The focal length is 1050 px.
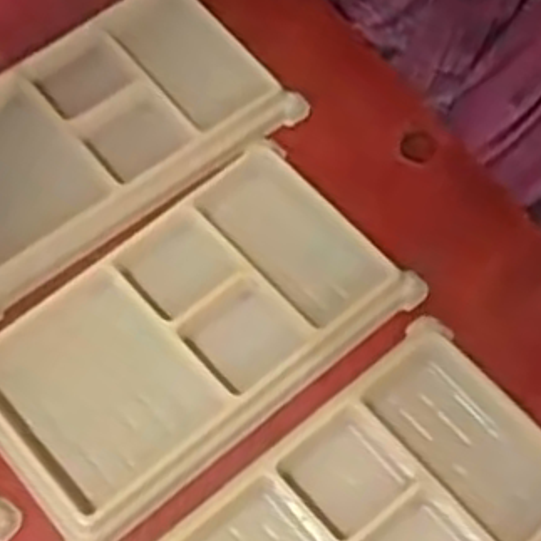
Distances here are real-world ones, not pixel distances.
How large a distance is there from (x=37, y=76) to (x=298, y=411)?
0.509ft

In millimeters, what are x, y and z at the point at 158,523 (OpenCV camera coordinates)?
(-33, 75, 307)

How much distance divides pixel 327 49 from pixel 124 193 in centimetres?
10.0

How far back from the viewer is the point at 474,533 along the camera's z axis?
11.88 inches

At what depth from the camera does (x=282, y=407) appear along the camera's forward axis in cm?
32.5

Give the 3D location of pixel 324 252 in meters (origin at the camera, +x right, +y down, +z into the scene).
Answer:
(0.018, -0.006, 0.349)

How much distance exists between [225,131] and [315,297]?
2.66 inches

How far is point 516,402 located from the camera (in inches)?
12.88

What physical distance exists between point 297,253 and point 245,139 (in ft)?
0.155

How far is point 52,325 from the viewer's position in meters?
0.333

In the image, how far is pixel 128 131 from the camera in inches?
14.61

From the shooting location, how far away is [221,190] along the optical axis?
35.5 centimetres

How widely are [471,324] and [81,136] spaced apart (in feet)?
0.482

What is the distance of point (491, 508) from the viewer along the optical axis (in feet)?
0.999

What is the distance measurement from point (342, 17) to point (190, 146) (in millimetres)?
90

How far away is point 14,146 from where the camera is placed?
0.366 meters

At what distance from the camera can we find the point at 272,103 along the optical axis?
1.215 feet

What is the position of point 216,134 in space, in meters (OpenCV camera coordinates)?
(-0.018, -0.046, 0.362)
